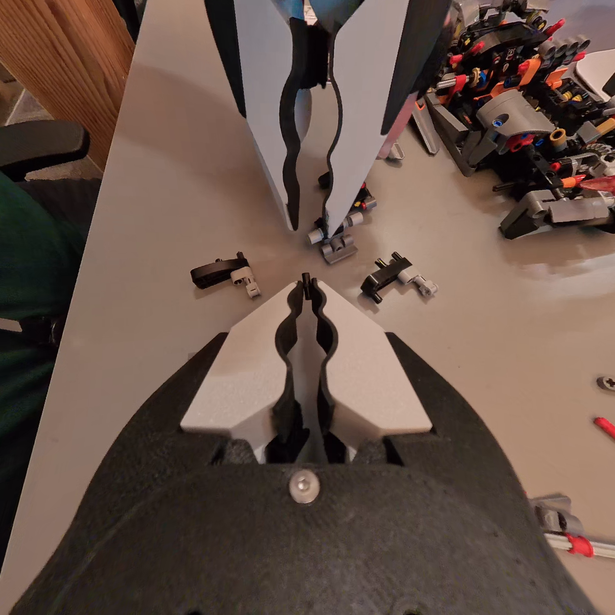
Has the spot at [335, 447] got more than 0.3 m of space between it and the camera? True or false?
False.
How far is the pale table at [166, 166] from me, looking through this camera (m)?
0.243 m.
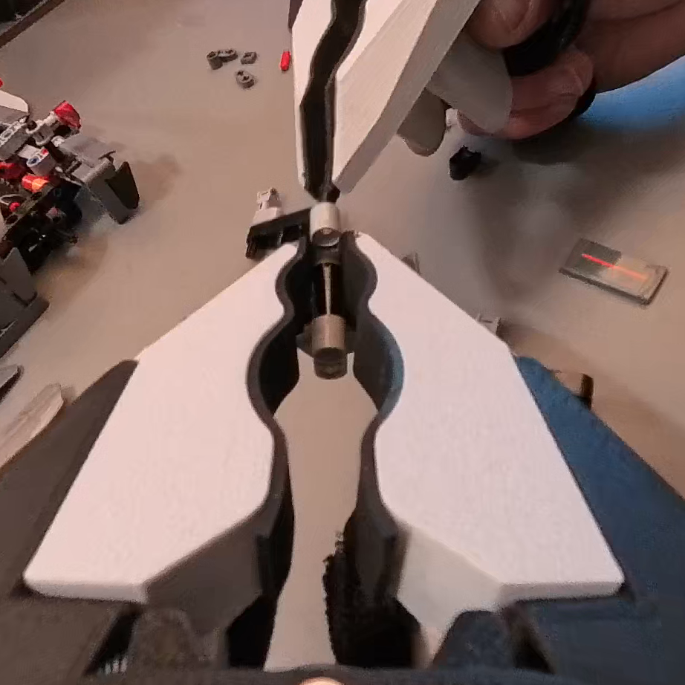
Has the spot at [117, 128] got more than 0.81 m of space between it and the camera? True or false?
False.
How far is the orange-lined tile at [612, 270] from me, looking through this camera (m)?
0.217 m.
